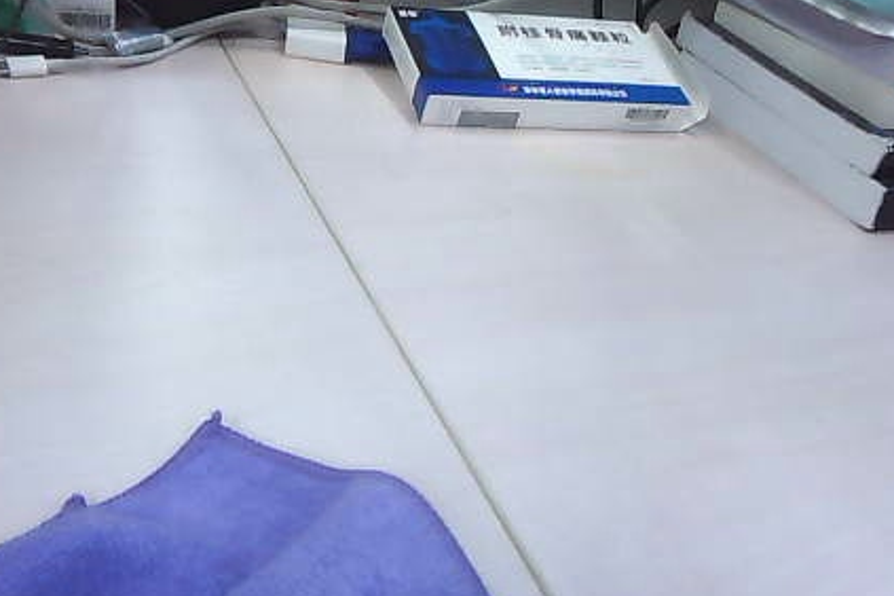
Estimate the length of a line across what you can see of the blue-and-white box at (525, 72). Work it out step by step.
Physical size ≈ 20.0 cm
Edges: (395, 64), (686, 82)
Size in pixels = √((686 - 395)² + (82 - 64)²) = 292 px
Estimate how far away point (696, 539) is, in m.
0.332
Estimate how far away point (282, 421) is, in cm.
34.1
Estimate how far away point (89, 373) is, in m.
0.344
